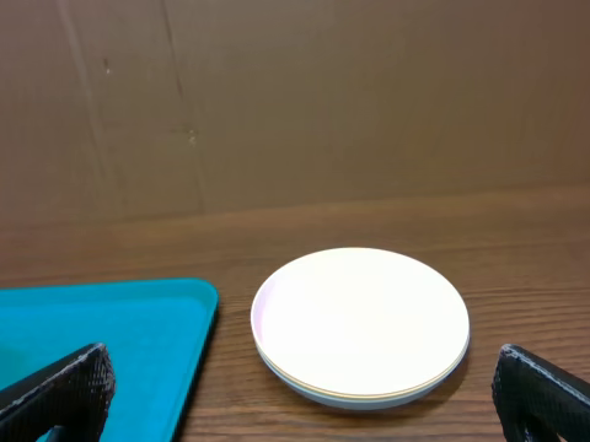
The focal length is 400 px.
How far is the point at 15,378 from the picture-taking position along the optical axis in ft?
1.142

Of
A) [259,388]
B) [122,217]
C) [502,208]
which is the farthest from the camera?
[122,217]

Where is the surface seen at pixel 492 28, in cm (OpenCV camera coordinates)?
(26.3, -25.6, 52.1)

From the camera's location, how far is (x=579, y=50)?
52.7 cm

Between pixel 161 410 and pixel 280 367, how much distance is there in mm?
97

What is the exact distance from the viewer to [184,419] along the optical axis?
0.297 metres

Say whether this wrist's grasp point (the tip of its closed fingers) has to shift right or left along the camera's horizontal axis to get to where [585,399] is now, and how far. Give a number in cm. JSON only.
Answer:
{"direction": "right", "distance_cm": 4.7}

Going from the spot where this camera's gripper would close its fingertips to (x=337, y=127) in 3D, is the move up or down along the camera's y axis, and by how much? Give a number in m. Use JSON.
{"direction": "up", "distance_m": 0.173}

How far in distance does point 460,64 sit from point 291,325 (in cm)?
42.8

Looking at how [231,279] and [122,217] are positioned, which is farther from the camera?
[122,217]

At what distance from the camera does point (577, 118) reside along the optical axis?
565 mm

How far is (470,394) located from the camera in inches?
11.31

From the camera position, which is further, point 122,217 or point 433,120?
point 122,217

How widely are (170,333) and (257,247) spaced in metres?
0.172

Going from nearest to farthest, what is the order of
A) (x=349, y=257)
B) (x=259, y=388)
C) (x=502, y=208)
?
(x=259, y=388), (x=349, y=257), (x=502, y=208)

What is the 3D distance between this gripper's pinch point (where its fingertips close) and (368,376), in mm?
231

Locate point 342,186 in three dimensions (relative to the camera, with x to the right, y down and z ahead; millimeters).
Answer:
(74, -55, 623)

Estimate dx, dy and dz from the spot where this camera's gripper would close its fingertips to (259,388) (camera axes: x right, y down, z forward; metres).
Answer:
(-0.029, 0.098, 0.219)

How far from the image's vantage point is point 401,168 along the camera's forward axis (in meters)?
0.608

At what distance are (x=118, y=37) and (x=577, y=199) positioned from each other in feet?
2.207

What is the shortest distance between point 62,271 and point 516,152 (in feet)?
2.165

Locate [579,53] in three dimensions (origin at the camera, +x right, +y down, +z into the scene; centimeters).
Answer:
(38.6, -22.8, 52.9)

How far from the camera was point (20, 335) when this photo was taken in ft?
1.318

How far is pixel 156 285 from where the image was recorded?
1.435 feet

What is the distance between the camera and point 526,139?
58.1cm

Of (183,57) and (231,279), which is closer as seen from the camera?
(231,279)

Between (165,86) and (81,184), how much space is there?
0.217 metres
